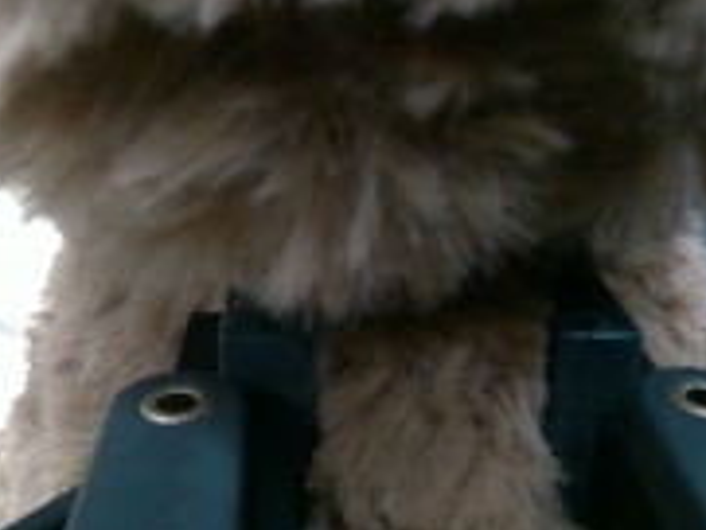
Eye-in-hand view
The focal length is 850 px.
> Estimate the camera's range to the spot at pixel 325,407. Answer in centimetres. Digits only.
8
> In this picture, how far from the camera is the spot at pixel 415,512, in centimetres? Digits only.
8
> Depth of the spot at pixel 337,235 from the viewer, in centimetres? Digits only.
7
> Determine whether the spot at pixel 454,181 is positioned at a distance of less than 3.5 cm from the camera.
Nope.
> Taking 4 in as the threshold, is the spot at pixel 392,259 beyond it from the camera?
Nope.
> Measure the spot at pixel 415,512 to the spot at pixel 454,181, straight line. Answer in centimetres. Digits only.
3
